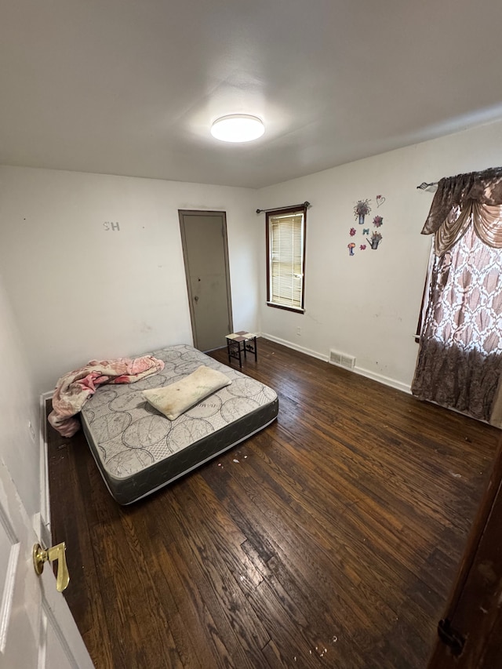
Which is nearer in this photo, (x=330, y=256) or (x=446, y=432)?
(x=446, y=432)

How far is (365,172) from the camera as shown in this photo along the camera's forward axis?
282 cm

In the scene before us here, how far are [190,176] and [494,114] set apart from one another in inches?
111

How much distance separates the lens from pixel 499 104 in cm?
173

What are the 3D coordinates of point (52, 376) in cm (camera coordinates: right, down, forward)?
(-225, 47, 300)

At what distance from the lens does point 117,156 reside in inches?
95.7

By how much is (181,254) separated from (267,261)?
1403 mm

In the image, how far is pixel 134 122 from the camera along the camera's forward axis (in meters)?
1.79

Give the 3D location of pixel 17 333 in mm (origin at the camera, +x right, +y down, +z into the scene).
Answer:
(-2327, -8, 2645)

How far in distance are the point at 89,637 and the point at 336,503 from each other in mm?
1411

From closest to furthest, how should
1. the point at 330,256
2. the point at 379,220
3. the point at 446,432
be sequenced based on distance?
the point at 446,432 < the point at 379,220 < the point at 330,256

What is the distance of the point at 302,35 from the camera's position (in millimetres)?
1103

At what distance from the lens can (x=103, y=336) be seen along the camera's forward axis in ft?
10.7

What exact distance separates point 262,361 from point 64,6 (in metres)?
3.39

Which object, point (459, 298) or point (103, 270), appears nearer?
point (459, 298)

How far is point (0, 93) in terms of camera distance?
4.60ft

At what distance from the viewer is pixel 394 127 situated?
2.01 meters

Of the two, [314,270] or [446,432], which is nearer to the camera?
[446,432]

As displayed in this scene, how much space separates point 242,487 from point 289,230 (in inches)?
132

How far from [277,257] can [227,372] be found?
2.22m

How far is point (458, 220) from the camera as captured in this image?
7.16 ft

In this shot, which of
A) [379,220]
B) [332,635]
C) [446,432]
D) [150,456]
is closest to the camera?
[332,635]

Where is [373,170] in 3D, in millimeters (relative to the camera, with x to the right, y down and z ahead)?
(1269, -1695, 2742)
